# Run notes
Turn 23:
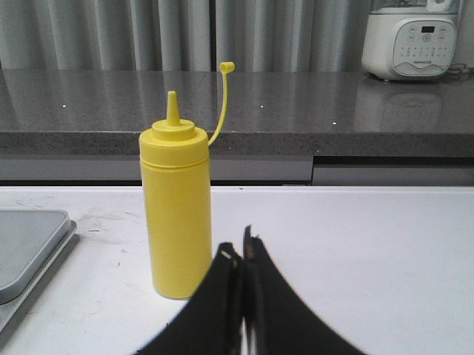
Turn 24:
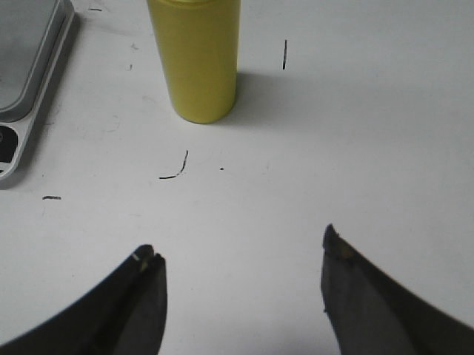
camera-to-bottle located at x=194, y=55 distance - 26.0 cm
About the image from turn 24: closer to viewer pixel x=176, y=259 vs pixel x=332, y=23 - pixel x=176, y=259
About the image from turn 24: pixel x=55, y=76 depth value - 36.2 cm
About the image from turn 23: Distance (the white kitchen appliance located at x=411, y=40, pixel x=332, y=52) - 29.3 cm
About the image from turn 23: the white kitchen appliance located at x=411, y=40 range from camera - 87.3 cm
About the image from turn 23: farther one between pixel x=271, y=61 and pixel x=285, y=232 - pixel x=271, y=61
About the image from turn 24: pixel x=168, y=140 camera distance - 34.1 cm
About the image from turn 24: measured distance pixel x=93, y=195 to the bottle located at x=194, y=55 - 15.1 cm
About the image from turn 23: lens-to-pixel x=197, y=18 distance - 109.3 cm
